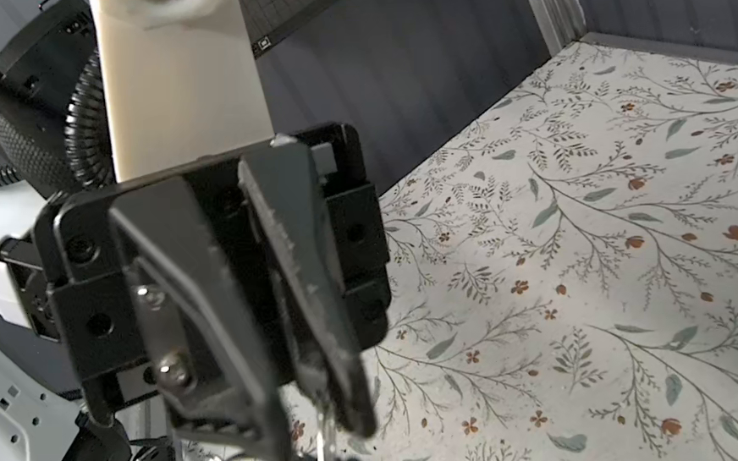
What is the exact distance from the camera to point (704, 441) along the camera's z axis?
0.393 m

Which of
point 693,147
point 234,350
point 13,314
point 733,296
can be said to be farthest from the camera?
point 693,147

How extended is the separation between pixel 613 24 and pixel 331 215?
77.4 cm

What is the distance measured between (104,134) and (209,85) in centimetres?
5.4

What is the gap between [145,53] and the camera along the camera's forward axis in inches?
5.85

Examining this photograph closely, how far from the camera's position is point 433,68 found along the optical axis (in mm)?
837

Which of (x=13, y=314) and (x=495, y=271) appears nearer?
(x=13, y=314)

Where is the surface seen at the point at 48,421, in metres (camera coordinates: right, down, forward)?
(-0.262, 0.143, 0.465)

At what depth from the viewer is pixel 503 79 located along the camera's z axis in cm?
88.9

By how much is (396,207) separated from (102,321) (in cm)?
60.9

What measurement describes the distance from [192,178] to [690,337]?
1.346 feet

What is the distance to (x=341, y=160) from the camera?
7.46 inches

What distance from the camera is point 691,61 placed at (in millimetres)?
659

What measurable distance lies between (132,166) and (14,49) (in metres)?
0.086

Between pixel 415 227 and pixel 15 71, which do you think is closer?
pixel 15 71

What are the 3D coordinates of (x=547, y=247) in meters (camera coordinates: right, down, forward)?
(0.171, 0.012, 0.574)

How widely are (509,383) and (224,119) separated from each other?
385 millimetres

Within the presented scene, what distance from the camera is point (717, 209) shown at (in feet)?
1.660

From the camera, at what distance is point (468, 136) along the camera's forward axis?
0.793m

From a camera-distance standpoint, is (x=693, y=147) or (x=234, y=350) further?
(x=693, y=147)

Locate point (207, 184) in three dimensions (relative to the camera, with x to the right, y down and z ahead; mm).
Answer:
(-46, -13, 158)

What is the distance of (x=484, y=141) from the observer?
762mm

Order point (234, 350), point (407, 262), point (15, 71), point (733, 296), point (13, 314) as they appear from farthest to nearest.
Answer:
point (407, 262) → point (733, 296) → point (13, 314) → point (15, 71) → point (234, 350)
